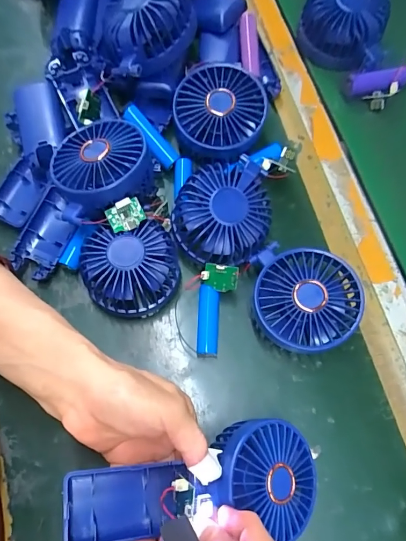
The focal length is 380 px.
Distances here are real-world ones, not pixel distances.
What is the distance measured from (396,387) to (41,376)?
0.288m

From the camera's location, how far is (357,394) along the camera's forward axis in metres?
0.321

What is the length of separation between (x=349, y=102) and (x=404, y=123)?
0.210 ft

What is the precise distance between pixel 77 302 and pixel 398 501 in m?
0.328

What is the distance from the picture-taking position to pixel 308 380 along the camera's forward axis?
0.328m

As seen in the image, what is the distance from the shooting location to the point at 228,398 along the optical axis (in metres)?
0.321

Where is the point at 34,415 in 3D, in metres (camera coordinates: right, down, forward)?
(-0.148, 0.130, 0.307)

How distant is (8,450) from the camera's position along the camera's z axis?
0.294m

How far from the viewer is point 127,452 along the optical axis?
0.244 metres

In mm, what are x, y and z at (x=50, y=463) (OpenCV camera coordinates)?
(-129, 166, 289)

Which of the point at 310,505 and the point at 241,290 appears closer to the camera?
the point at 310,505

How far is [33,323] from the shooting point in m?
0.244

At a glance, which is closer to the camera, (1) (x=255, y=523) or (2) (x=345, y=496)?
(1) (x=255, y=523)

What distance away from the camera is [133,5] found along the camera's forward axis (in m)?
0.409

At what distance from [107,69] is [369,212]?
29.7cm

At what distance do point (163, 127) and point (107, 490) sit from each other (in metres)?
0.353

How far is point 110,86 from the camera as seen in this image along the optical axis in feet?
1.421

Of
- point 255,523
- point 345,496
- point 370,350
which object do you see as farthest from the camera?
point 370,350

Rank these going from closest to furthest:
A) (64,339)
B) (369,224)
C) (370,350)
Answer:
(64,339) < (370,350) < (369,224)

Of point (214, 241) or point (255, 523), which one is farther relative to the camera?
point (214, 241)

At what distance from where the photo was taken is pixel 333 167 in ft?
1.385

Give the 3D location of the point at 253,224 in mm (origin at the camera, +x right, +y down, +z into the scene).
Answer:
(42, -33, 345)
